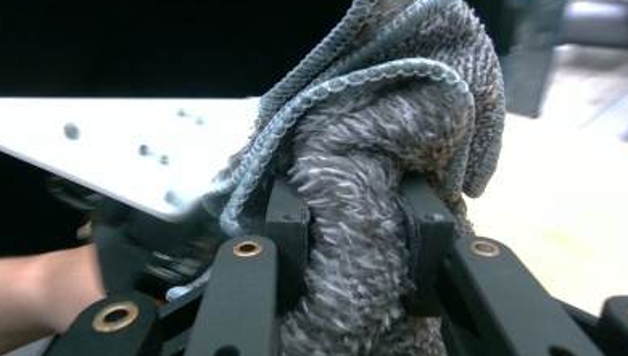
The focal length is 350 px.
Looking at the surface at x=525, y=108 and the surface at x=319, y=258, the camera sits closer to the surface at x=319, y=258.
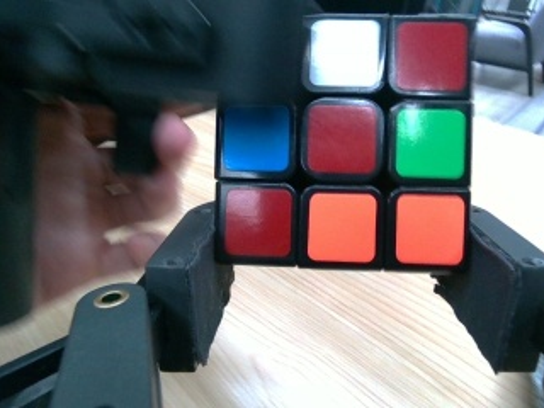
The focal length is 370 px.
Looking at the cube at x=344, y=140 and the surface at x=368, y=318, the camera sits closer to the cube at x=344, y=140.
